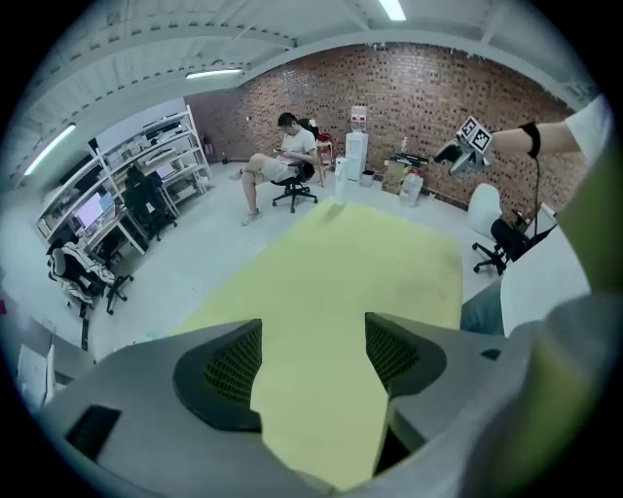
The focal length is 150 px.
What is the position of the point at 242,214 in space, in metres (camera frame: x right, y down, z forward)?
(-1.072, -0.465, 2.043)

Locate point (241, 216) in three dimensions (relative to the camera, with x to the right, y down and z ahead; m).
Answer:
(-1.070, -0.429, 2.012)

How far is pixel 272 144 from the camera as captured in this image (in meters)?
3.449

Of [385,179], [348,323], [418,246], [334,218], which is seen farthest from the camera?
[385,179]

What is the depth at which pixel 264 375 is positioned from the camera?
0.227 m

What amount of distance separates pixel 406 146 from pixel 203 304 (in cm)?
306.8

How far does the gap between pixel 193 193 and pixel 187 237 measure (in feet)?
5.607

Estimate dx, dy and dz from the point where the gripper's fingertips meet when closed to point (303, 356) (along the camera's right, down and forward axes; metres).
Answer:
(-0.031, 0.170, 0.144)

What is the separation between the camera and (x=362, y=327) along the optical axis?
0.944 feet

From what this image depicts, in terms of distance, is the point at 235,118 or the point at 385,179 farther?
the point at 235,118

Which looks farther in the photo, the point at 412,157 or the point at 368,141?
the point at 368,141

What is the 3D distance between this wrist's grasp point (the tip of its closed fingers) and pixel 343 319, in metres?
0.229

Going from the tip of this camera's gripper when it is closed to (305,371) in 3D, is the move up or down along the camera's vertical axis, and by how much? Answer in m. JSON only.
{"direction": "down", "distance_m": 0.191}

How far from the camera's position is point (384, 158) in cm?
230.5

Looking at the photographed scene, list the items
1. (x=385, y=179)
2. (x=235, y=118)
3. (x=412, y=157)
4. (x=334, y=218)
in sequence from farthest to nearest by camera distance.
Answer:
(x=235, y=118) → (x=385, y=179) → (x=412, y=157) → (x=334, y=218)

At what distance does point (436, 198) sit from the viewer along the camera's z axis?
2.092m

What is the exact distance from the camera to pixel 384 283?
1.167 ft

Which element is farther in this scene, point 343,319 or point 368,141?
point 368,141

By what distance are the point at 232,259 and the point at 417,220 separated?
2323mm

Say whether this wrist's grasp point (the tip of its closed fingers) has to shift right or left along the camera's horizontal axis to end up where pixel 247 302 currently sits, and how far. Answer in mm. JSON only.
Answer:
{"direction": "left", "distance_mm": 178}

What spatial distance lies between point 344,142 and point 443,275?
3.030 meters

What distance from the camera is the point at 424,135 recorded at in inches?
65.85

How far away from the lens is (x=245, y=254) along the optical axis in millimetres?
1496

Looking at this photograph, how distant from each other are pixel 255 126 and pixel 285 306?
16.009 feet

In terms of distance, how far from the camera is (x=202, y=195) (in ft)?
9.080

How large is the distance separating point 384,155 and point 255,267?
291.0cm

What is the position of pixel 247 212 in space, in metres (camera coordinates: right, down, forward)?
(-1.004, -0.496, 2.065)
